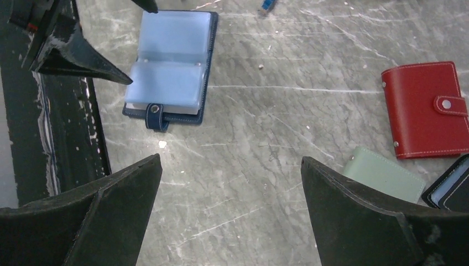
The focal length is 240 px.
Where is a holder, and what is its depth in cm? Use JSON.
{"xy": [169, 67], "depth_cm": 30.6}
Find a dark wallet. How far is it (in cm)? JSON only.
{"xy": [450, 188], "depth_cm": 25.0}
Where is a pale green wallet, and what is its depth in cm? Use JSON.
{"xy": [385, 175], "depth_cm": 25.7}
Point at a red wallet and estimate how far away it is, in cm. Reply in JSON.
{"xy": [426, 108], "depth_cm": 26.3}
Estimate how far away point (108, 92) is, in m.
0.323
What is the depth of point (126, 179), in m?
0.104
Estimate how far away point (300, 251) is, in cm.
26.7
